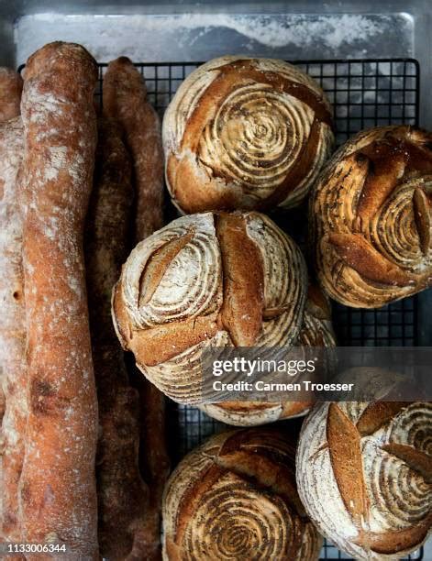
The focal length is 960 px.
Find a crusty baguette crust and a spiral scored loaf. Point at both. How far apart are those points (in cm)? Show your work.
Crusty baguette crust: at (57, 299), depth ~ 91.3 cm
Spiral scored loaf: at (206, 294), depth ~ 82.9 cm
Difference in the image plane ~ 14.3 cm
Depth difference = 91.3 - 82.9 = 8.4 cm
Straight-line distance = sqrt(difference in the image plane**2 + depth difference**2) = sqrt(14.3**2 + 8.4**2) = 16.6 cm
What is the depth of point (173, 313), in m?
0.832
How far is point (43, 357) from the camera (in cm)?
91.1
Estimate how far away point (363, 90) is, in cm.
110.8
